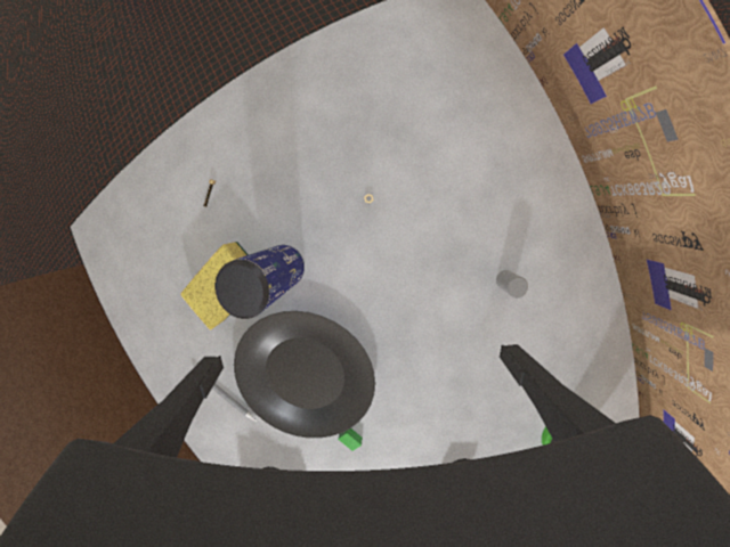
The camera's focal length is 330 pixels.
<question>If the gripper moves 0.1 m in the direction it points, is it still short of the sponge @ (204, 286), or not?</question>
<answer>yes</answer>
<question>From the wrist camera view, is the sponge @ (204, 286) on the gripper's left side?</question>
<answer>yes</answer>
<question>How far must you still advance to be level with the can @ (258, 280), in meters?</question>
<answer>0.149 m or so.</answer>
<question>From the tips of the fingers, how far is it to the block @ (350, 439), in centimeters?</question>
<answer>Distance is 35.9 cm.</answer>
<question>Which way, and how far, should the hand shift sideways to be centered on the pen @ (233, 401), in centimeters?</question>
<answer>That's 18.2 cm left.</answer>
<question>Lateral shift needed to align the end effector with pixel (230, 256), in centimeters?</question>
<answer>Close to 14.5 cm left.</answer>
